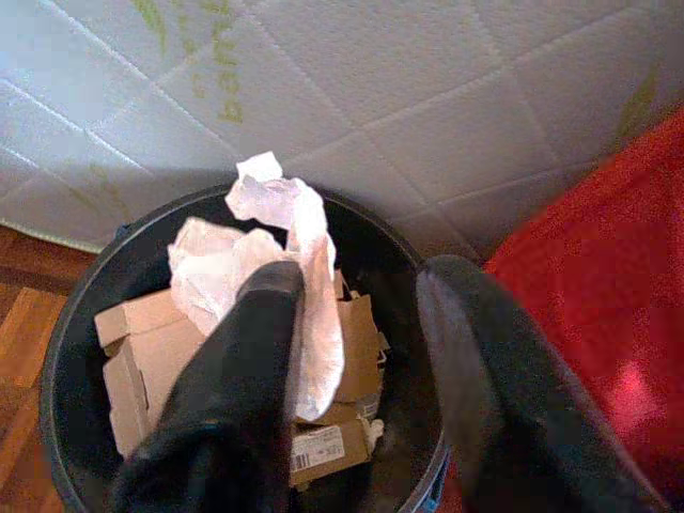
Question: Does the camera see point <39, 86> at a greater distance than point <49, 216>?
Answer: No

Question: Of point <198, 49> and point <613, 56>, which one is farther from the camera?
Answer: Point <198, 49>

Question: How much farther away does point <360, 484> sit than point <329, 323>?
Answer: 24.8 centimeters

